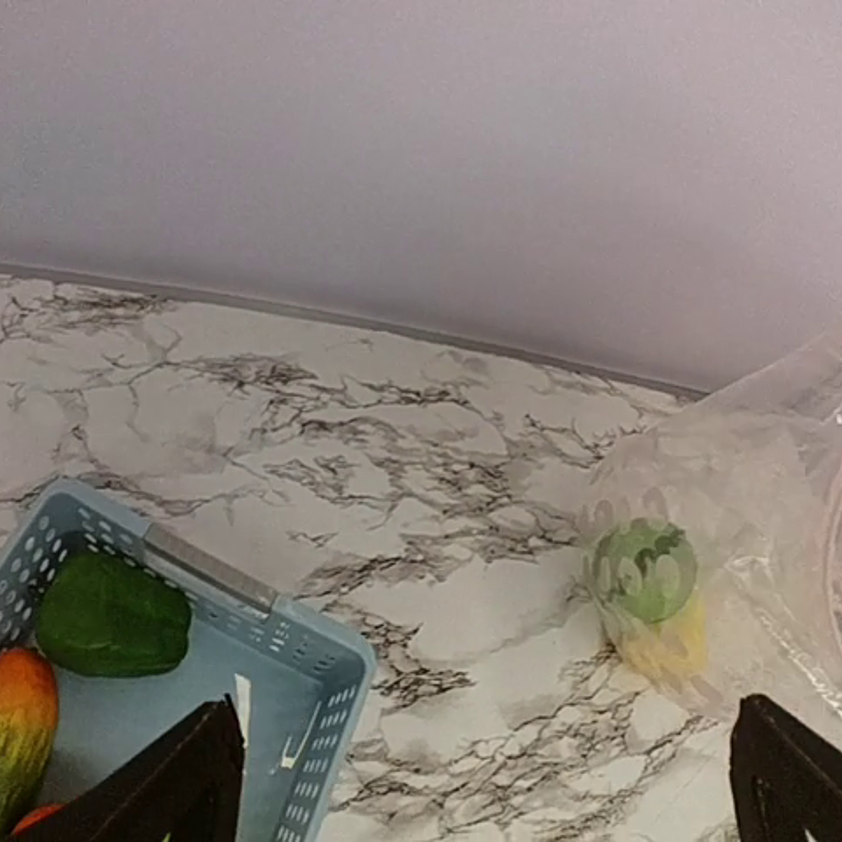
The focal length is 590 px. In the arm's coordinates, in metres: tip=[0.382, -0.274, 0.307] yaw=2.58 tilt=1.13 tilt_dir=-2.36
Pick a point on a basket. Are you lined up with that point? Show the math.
Basket: at (306, 667)
Going straight down, the gripper lands at: (279, 781)
Offset right in the picture ≈ 0.007 m
Offset up in the picture ≈ 0.074 m
Picture right, in the arm's axes = (cos(yaw), sin(yaw)) = (cos(2.58), sin(2.58)) = (-0.846, 0.533)
Picture up, in the arm's axes = (-sin(yaw), cos(yaw)) = (-0.533, -0.846)
Move = offset right × picture right + offset up × picture up = 0.007 × (-0.846, 0.533) + 0.074 × (-0.533, -0.846) = (-0.045, -0.059) m
New position = tip + move = (0.382, -0.274) + (-0.045, -0.059) = (0.337, -0.333) m
Length of the move = √((-0.045)² + (-0.059)²) = 0.074 m
Lined up (within 0.02 m)? 0.074 ≥ 0.02, so no
